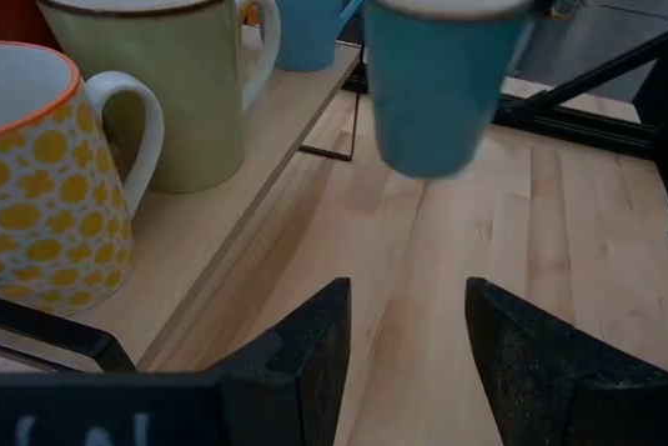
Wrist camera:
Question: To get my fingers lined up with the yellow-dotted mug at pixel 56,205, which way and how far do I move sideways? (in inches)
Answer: left by 5.4 in

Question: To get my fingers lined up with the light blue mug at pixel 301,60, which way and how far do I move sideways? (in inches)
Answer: left by 3.3 in

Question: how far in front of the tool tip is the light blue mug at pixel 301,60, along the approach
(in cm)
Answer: 32.4 cm

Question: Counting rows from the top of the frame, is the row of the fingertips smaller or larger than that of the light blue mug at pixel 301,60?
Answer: larger

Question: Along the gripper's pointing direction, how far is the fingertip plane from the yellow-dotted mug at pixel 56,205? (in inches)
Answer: 2.1 in

